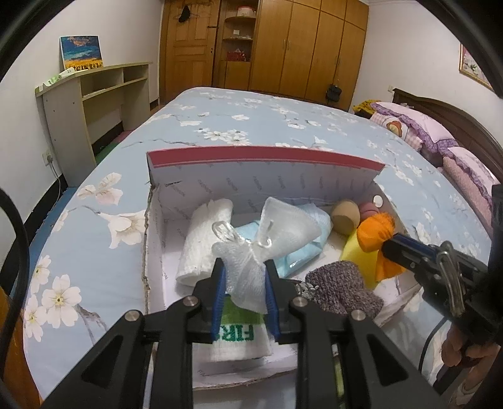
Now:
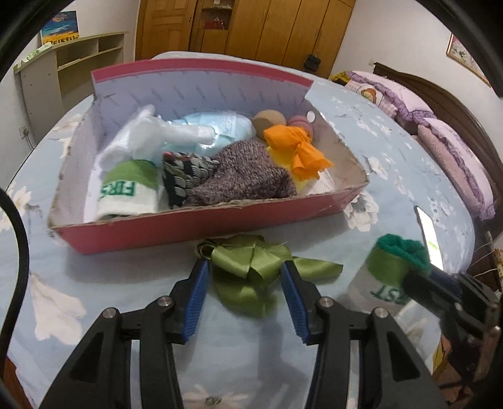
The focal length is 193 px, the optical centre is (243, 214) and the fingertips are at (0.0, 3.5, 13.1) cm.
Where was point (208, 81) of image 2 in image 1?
[291, 171]
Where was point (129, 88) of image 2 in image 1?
[199, 176]
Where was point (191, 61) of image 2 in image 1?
[275, 149]
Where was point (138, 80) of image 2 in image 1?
[211, 168]
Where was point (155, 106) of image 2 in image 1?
[232, 201]
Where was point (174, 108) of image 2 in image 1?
[250, 198]
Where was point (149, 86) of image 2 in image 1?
[223, 175]
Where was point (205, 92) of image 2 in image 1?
[286, 182]
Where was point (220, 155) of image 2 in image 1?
[318, 277]
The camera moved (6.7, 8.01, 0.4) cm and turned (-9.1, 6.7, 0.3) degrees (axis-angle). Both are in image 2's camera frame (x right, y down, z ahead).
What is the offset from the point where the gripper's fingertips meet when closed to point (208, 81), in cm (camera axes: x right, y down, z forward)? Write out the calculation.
Same point in image 1: (291, 171)
Lens distortion: too large to triangulate
Depth by eye ≈ 18.1 cm
Right of the camera ≈ -4.0 cm
Down from the camera ≈ -15.4 cm
From the fingertips = (right, down, depth) − fingertips = (-4.0, -15.4, 18.1) − (0.0, 3.5, 13.1) = (-4.0, -18.9, 5.0) cm
If I closed now, would that point be between the fingertips? no
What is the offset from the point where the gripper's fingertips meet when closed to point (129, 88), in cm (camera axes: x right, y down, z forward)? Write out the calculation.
Same point in image 1: (199, 176)
Lens distortion: too large to triangulate
Depth by eye ≈ 15.1 cm
Right of the camera ≈ -12.6 cm
Down from the camera ≈ -14.0 cm
From the fingertips = (right, down, depth) − fingertips = (-12.6, -14.0, 15.1) − (0.0, 3.5, 13.1) = (-12.6, -17.5, 2.0) cm
If I closed now, would that point be between the fingertips? no
